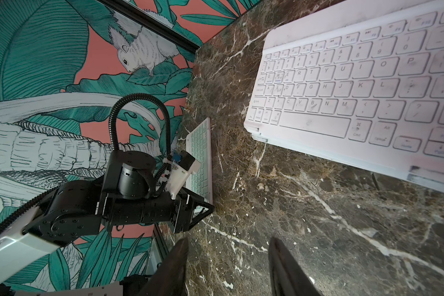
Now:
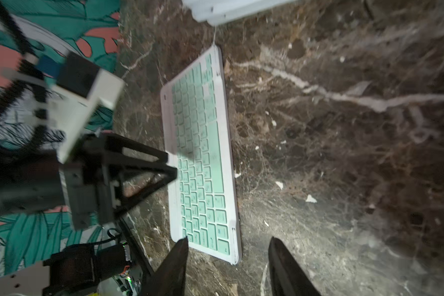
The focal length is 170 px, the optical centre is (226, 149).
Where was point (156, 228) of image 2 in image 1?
[202, 276]
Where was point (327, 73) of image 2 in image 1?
[347, 212]
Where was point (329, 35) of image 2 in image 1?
[349, 186]
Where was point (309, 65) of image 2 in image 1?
[335, 200]
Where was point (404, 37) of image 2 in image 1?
[397, 211]
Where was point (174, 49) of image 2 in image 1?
[231, 139]
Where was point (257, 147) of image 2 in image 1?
[294, 244]
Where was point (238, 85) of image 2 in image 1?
[282, 190]
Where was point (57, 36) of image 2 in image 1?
[145, 107]
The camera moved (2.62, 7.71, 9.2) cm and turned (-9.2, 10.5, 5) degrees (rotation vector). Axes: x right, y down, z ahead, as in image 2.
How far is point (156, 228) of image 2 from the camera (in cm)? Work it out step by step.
Match in image 1: (202, 276)
Lens distortion: small, but non-square pixels can throw off triangulation
Depth by eye ≈ 33.1 cm
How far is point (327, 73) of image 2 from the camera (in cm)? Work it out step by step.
Match in image 1: (347, 212)
Lens distortion: small, but non-square pixels can throw off triangulation
Depth by eye ≈ 13.0 cm
